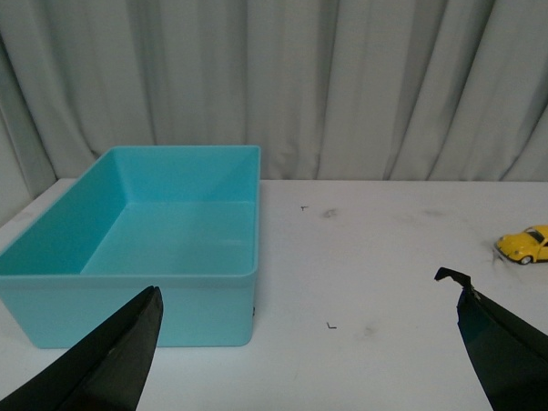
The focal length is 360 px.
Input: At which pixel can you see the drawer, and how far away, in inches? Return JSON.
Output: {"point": null, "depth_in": null}
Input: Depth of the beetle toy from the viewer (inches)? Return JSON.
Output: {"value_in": 19.6}
